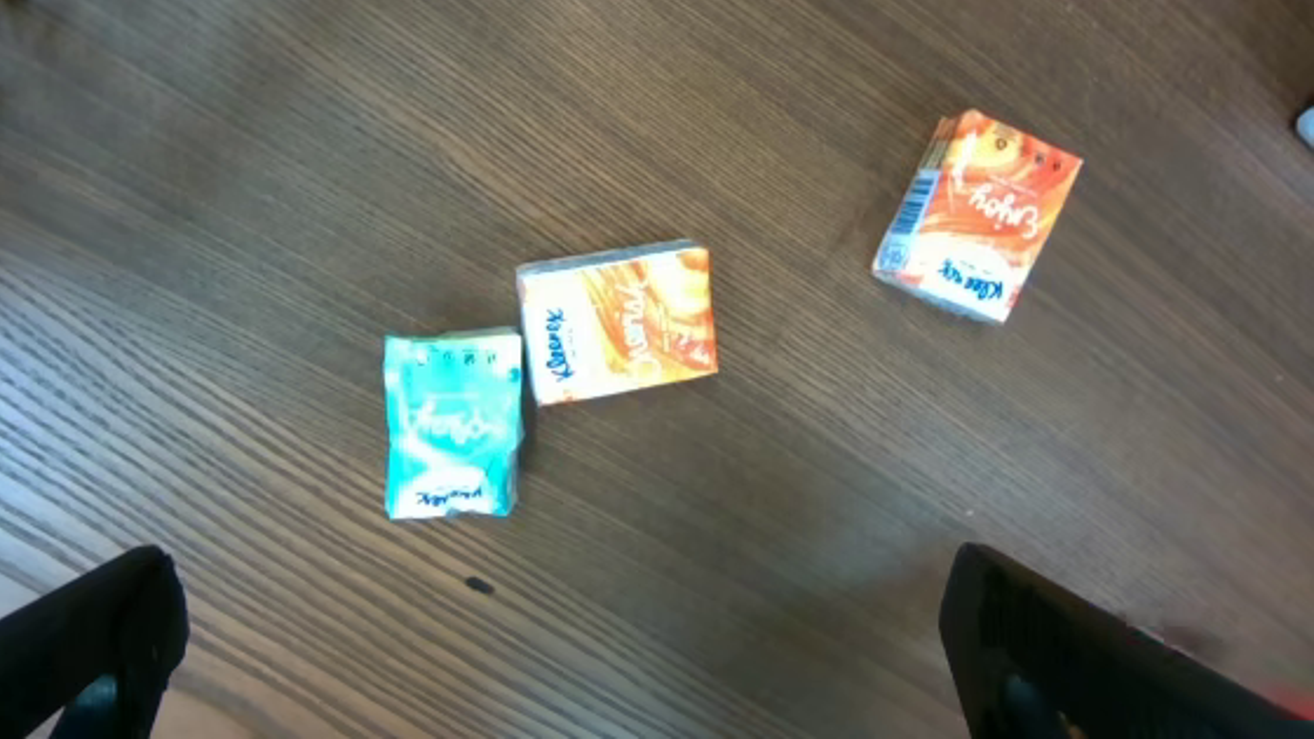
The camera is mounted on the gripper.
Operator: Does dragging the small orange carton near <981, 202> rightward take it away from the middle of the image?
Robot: yes
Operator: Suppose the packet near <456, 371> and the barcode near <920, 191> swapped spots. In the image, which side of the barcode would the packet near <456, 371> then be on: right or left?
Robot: right
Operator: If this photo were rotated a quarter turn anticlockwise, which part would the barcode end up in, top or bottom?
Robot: top
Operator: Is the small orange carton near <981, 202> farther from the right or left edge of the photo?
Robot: left
